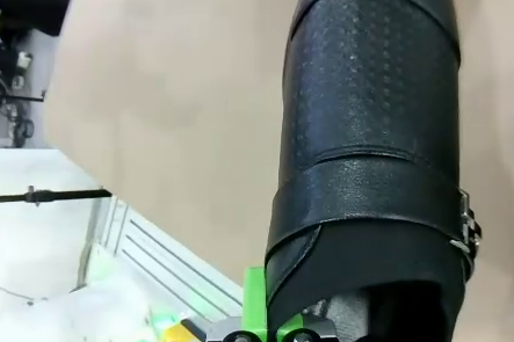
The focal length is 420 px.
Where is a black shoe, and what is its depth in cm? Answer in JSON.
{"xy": [373, 225], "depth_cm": 11.4}
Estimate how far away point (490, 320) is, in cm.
28.6
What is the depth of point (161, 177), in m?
0.463
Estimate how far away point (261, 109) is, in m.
0.392
